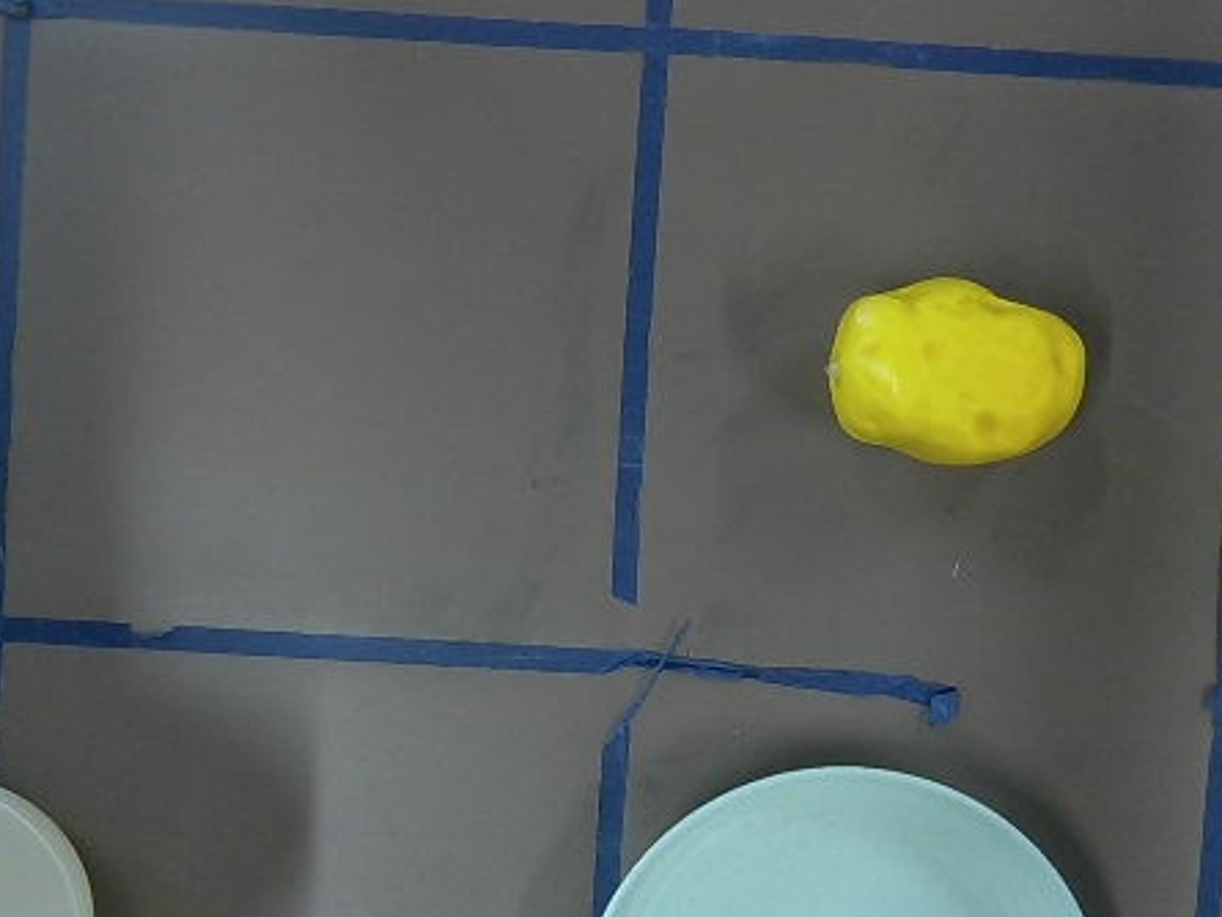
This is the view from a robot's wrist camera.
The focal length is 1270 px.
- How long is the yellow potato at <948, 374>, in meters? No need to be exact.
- 0.09 meters
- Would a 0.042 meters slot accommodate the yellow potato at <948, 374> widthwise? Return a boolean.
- False
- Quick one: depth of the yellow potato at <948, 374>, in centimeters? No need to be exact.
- 44 centimeters
